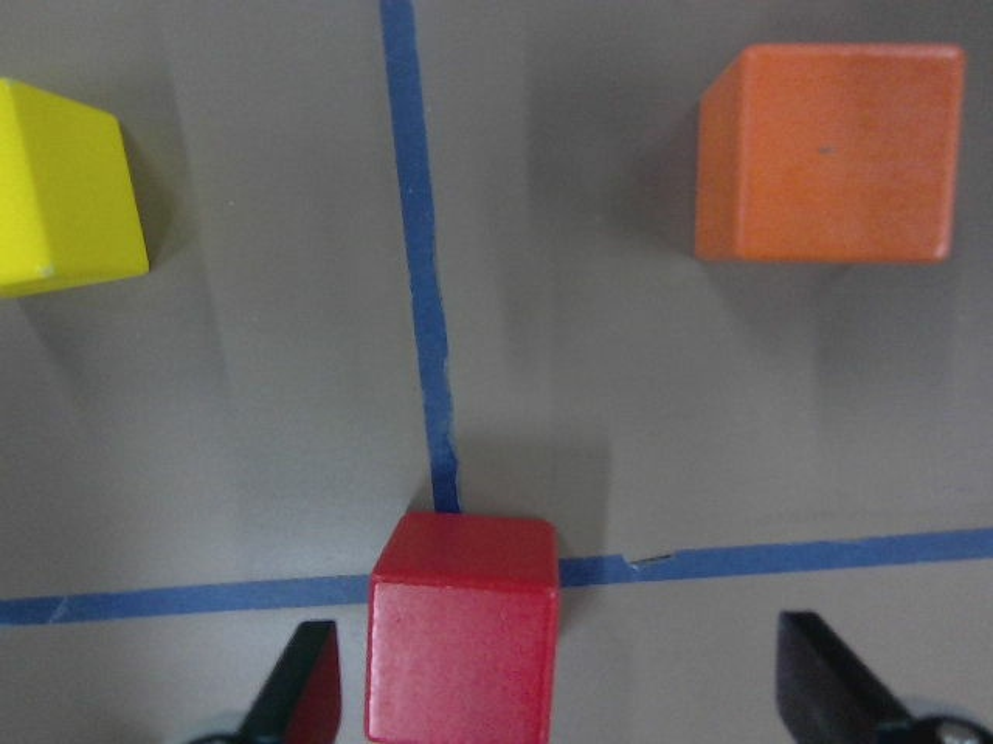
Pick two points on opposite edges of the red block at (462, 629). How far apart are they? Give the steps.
True size ≈ 4.8 cm
Edges: (370, 627), (556, 633)
Apparent size = √((556 - 370)² + (633 - 627)²) = 186 px
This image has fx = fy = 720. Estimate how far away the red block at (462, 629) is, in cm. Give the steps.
Depth = focal length × true size / apparent size = 720 × 4.8 / 186 = 18.6 cm
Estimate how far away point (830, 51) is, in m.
0.161
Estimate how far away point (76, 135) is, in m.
0.193
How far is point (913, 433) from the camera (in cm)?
21.9
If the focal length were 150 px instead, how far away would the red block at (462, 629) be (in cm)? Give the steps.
Depth = focal length × true size / apparent size = 150 × 4.8 / 186 = 3.9 cm
